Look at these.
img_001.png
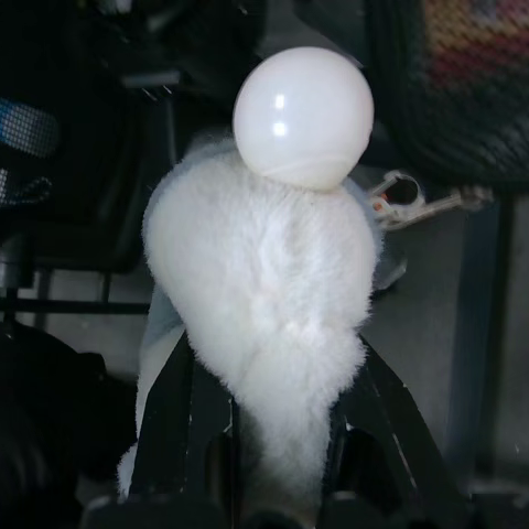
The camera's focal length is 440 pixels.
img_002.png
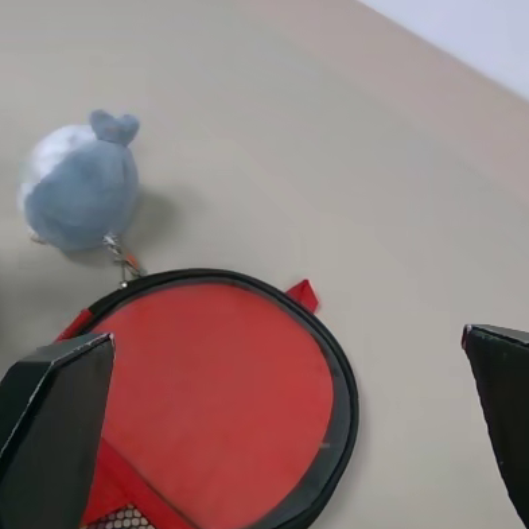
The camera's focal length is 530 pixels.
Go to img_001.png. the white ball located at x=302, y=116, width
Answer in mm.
23 millimetres
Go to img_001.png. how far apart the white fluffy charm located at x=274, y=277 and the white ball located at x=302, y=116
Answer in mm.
24 millimetres
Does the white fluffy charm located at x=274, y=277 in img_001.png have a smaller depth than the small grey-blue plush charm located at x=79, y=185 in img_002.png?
yes
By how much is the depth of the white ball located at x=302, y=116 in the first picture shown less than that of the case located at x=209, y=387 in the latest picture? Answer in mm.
230 millimetres
